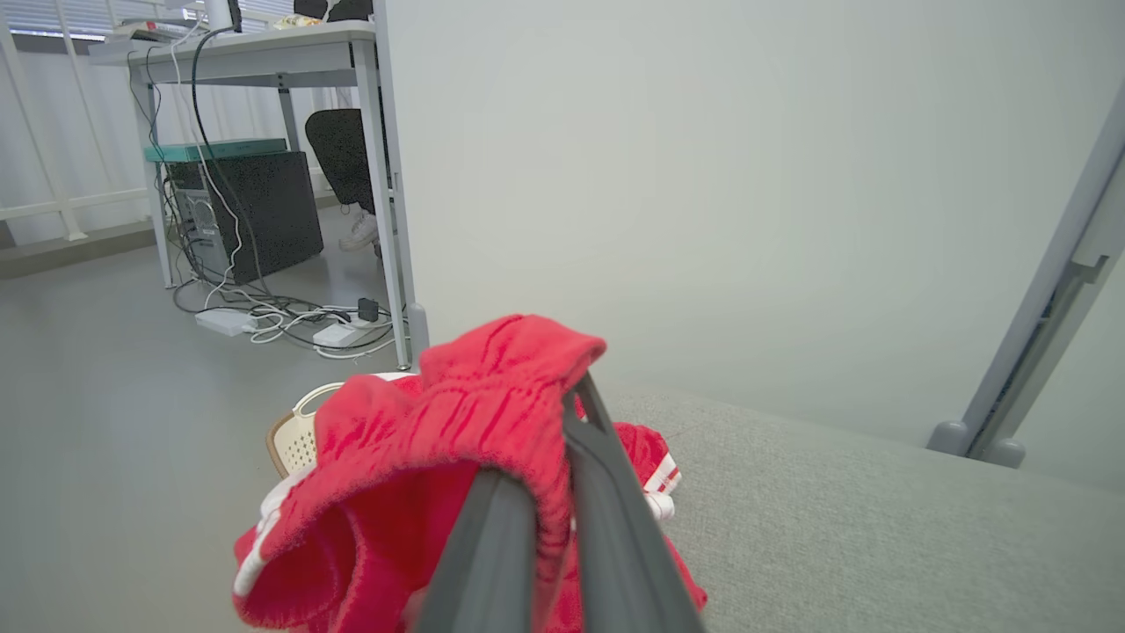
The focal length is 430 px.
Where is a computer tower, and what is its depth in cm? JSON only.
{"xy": [267, 177], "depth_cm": 159.0}
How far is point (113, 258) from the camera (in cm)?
185.2
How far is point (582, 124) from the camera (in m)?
0.655
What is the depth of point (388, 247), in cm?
97.6
